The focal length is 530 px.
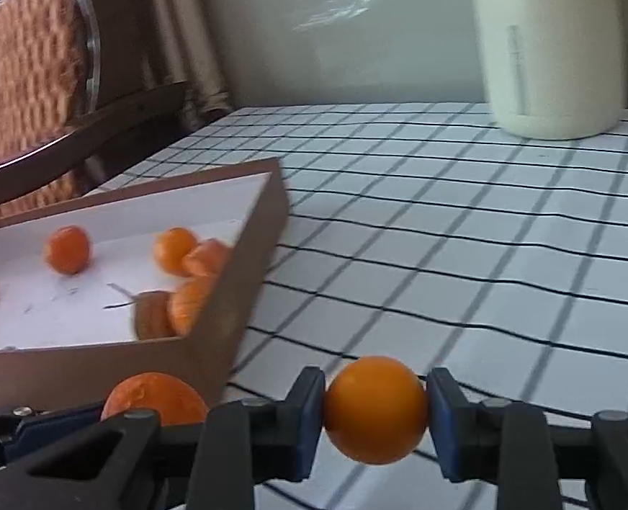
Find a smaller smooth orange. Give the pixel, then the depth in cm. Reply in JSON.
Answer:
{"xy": [377, 410], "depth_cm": 12.4}

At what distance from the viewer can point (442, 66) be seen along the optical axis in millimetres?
603

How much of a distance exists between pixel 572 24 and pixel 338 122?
0.306 metres

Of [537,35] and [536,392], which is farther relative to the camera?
[537,35]

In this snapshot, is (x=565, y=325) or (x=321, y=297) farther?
(x=321, y=297)

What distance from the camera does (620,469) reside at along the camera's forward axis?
6.4 centimetres

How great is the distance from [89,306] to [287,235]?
15.8 cm

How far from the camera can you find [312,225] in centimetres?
40.2

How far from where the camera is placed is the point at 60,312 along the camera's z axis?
37.9cm

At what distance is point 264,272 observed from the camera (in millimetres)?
347

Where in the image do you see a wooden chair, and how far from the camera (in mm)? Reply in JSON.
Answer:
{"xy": [30, 67], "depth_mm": 828}

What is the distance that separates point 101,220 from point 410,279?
29.3cm

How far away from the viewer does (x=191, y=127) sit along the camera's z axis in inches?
33.87

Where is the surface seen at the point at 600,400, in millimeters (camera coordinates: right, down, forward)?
(117, 61, 194)

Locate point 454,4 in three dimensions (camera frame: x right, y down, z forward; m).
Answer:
(0.154, -0.288, 0.555)

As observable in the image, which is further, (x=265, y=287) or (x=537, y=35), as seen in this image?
(x=537, y=35)

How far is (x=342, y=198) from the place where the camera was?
1.403 feet

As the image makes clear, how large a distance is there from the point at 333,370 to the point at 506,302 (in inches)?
3.79

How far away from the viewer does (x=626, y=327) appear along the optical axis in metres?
0.224
